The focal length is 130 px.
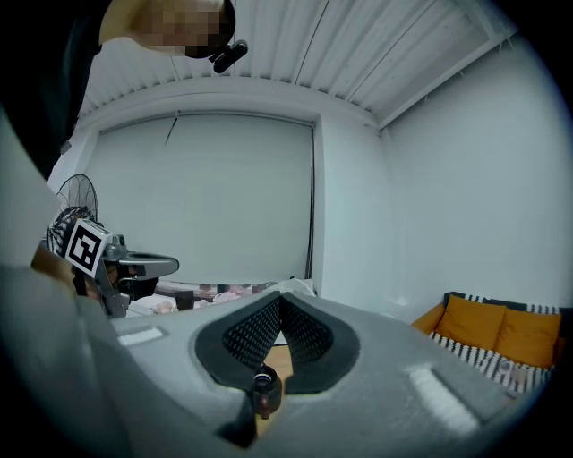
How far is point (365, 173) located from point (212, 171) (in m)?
1.73

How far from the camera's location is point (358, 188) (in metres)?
1.35

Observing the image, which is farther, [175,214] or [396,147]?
[396,147]

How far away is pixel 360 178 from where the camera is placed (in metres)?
1.37

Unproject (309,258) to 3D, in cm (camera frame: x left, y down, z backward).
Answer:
(-26.0, 35.5, -143.7)

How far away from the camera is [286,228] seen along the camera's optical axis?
1.41m

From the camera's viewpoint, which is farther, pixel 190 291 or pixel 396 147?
pixel 396 147

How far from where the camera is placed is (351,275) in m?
1.23

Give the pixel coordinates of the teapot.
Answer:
[261,387]

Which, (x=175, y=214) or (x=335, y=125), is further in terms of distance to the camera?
(x=335, y=125)

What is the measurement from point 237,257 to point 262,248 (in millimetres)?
265

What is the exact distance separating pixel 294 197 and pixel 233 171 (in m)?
0.71

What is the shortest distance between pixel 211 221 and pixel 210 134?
1024mm

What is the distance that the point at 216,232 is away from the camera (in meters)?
1.23

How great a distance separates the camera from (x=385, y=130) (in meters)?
1.44

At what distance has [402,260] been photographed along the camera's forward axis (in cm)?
127.5

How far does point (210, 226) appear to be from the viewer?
1.22 metres

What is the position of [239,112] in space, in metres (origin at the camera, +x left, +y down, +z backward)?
(0.562, -1.399, -1.301)
